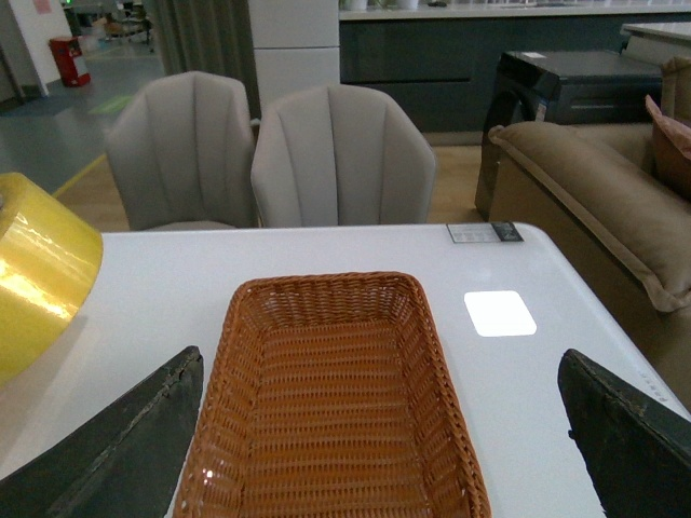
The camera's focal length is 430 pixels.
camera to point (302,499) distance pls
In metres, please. It's 0.390m away.
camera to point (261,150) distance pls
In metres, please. It's 1.055m away.
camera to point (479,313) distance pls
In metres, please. It's 0.628m away.
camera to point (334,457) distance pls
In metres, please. It's 0.425m away.
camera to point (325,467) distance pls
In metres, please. It's 0.417m away.
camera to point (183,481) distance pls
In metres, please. It's 0.348m away.
